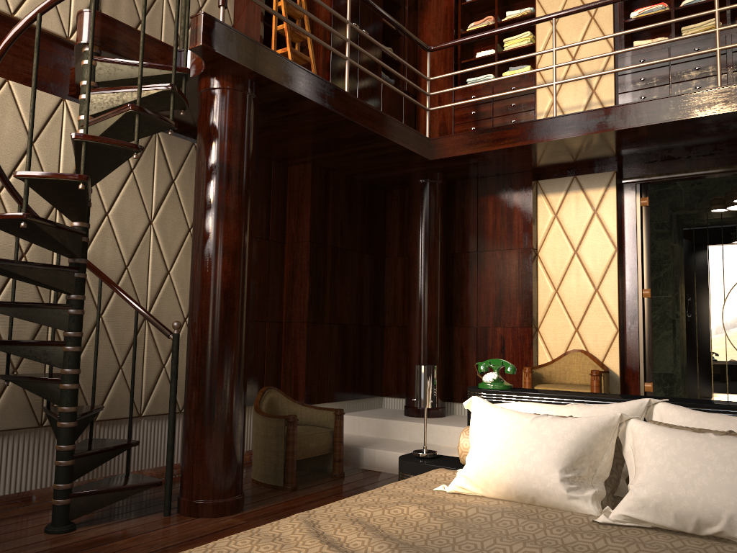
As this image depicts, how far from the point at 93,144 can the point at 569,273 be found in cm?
349

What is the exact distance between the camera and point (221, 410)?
10.3 ft

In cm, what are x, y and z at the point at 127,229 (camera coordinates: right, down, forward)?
(-143, -28, 378)

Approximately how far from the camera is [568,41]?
5.00m

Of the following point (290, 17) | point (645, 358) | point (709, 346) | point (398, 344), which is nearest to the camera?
point (645, 358)

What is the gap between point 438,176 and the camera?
5.09 m

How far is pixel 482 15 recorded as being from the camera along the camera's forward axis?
231 inches

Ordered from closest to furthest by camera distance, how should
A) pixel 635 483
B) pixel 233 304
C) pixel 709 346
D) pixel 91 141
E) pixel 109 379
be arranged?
pixel 635 483 → pixel 91 141 → pixel 233 304 → pixel 109 379 → pixel 709 346

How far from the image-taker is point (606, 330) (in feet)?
15.2

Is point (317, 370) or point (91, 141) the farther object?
point (317, 370)

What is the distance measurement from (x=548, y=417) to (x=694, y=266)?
4892 mm

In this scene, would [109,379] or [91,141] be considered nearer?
[91,141]

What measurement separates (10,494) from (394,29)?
4590 millimetres

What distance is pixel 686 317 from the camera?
6.09 metres

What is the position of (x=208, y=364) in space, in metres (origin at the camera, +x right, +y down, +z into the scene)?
(-0.79, 0.43, 3.13)

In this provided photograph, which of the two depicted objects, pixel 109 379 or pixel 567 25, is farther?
pixel 567 25

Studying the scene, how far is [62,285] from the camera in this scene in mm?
2843

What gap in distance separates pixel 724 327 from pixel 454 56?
11.5 ft

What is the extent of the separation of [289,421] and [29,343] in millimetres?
1445

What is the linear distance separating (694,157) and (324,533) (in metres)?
4.09

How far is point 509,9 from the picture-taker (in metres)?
5.72

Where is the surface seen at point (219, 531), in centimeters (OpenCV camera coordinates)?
(-66, 114, 285)

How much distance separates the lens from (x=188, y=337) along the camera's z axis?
3.22 meters
